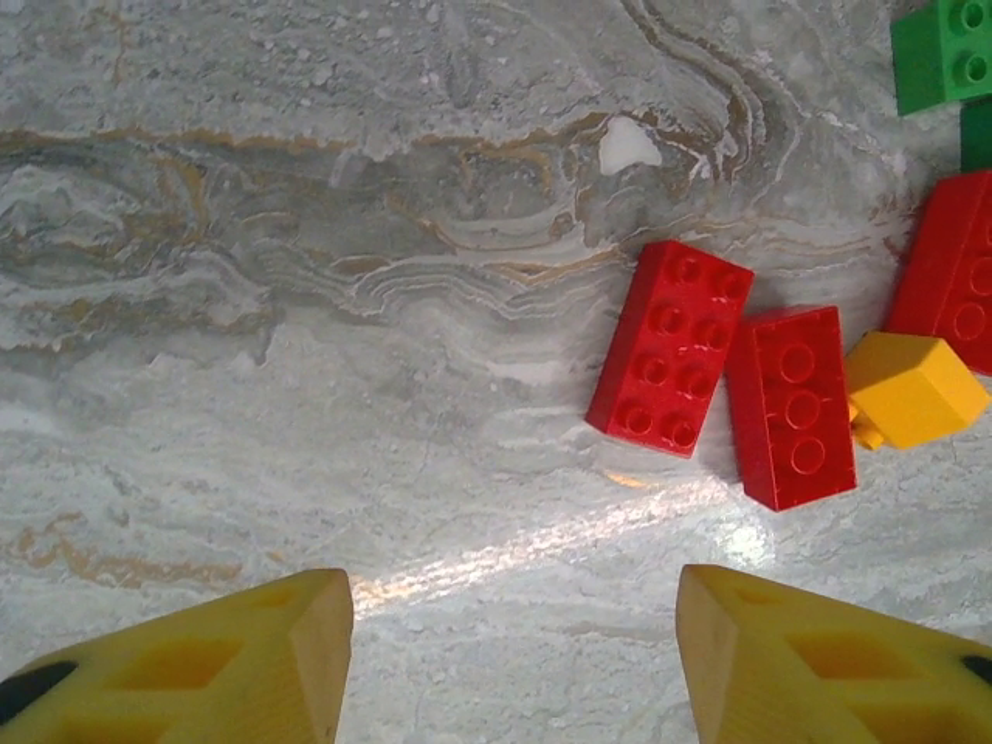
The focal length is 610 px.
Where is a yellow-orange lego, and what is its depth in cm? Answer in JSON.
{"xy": [915, 394], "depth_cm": 20.0}
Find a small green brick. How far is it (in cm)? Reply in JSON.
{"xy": [941, 42], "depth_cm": 19.4}
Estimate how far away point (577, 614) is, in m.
0.217
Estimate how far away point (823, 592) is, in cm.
23.7
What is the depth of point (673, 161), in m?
0.202
